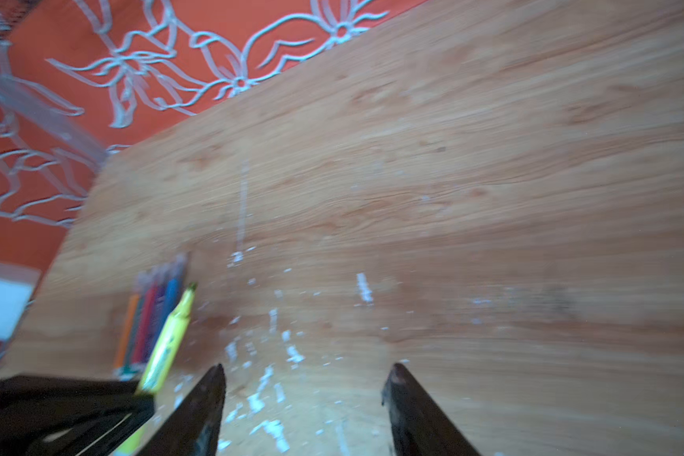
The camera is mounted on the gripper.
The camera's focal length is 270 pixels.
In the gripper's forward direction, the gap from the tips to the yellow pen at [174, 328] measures 86mm.
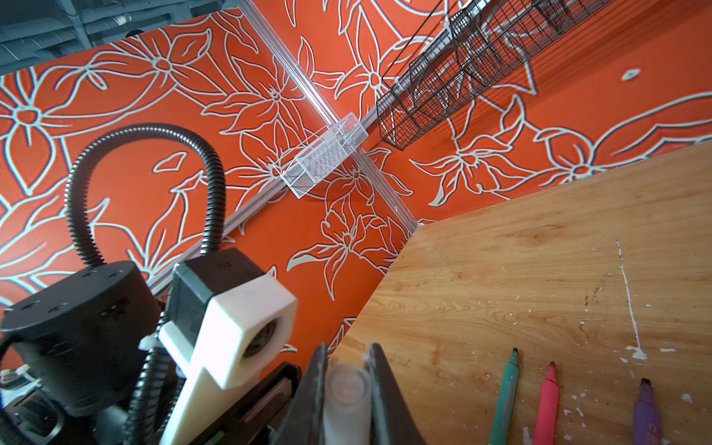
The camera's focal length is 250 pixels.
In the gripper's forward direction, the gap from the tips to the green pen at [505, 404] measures 106mm.
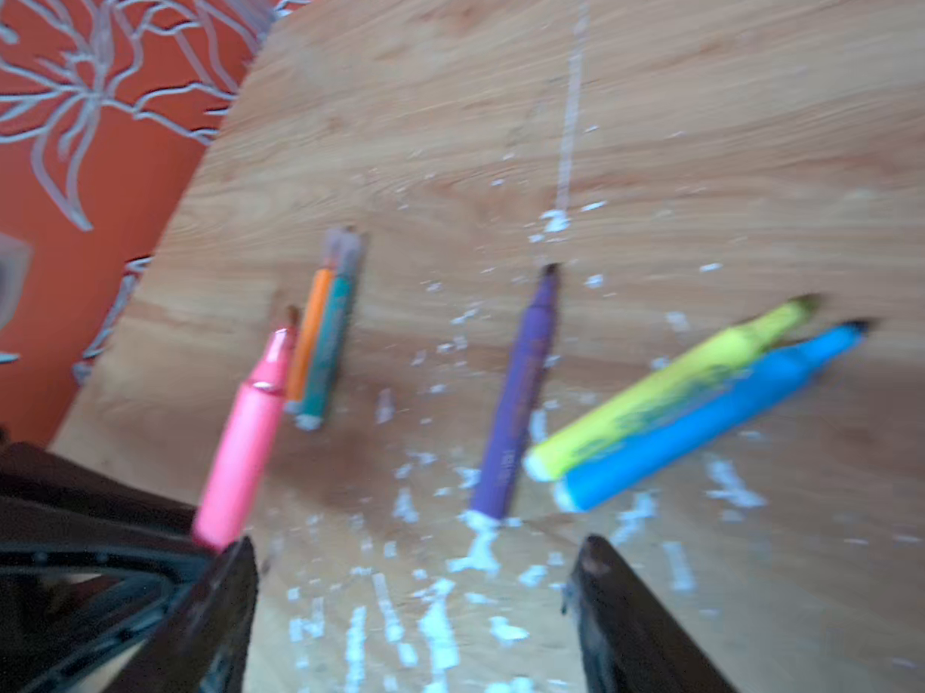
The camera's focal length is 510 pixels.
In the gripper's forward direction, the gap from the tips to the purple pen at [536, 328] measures 146mm.
